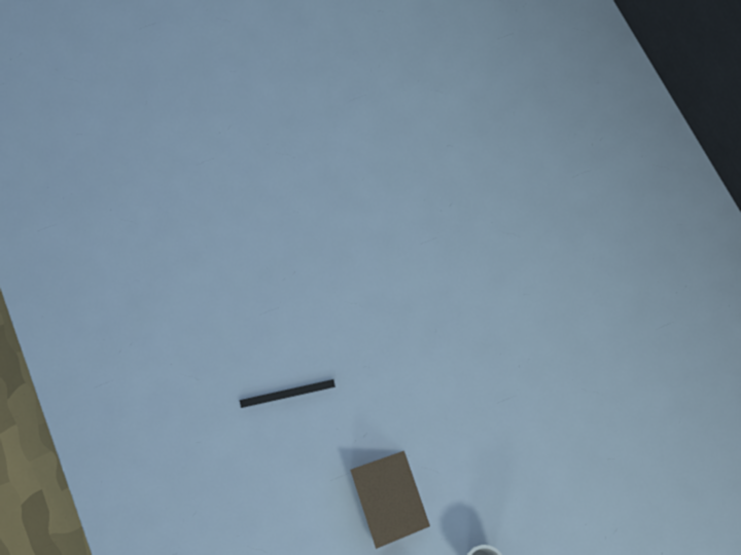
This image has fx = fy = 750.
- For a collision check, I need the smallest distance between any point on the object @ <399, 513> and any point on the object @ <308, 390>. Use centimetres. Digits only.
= 10.8
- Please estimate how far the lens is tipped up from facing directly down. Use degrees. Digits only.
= 14
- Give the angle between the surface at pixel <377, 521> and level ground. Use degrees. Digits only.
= 24
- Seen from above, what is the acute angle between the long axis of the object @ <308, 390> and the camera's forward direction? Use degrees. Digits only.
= 80
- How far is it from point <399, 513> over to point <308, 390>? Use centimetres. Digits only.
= 19.8
